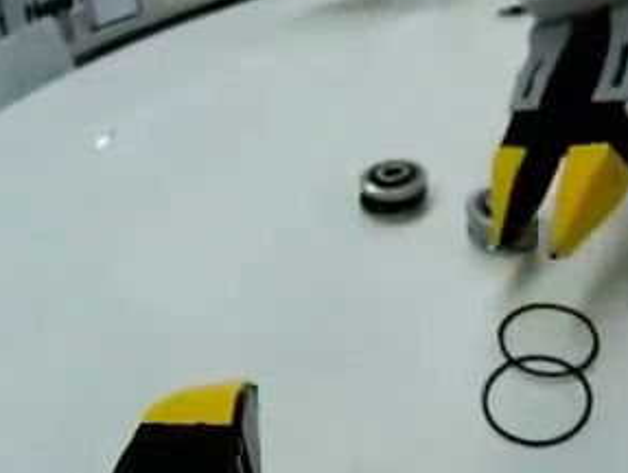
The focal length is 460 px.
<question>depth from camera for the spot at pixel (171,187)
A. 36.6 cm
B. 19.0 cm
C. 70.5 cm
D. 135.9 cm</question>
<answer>A</answer>
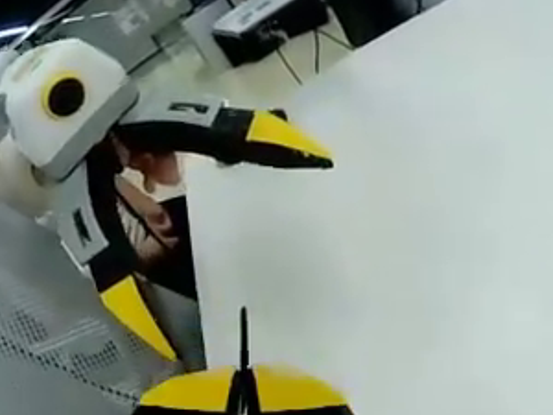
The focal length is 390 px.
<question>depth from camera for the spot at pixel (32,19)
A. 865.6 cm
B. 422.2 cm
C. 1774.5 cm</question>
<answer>B</answer>
